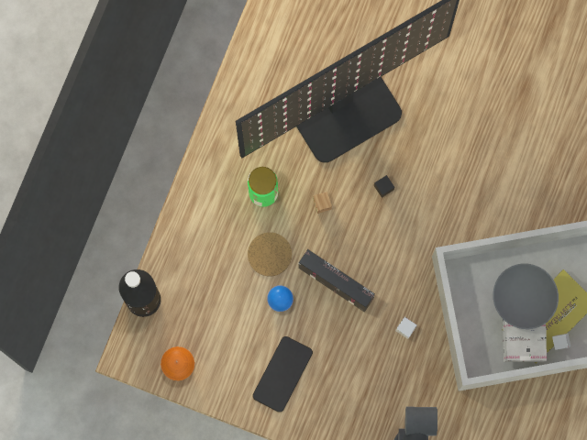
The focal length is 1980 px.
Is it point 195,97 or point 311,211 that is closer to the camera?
point 311,211

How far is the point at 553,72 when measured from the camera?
4.42m

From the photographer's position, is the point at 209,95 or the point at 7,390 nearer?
the point at 209,95

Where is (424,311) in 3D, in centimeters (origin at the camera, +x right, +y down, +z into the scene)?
(28.5, 19.9, 432.8)

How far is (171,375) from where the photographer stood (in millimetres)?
4249

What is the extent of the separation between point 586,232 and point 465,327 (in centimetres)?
33.6

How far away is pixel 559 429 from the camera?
14.045ft

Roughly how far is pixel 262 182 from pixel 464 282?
500 mm

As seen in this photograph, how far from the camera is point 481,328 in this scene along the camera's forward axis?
14.166ft

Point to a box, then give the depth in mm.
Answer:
[336, 280], 4258 mm

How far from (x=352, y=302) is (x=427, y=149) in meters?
0.39

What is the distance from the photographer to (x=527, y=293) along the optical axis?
4.24 meters

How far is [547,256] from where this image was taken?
4346 millimetres

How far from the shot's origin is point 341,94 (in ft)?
13.87

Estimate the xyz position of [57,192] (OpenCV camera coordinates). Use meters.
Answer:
(-0.547, -0.063, 4.597)

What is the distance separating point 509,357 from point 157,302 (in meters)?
0.76

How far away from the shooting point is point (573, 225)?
4.24 m

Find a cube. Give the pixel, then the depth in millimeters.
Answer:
[561,341], 4251 millimeters

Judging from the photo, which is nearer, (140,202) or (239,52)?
(239,52)
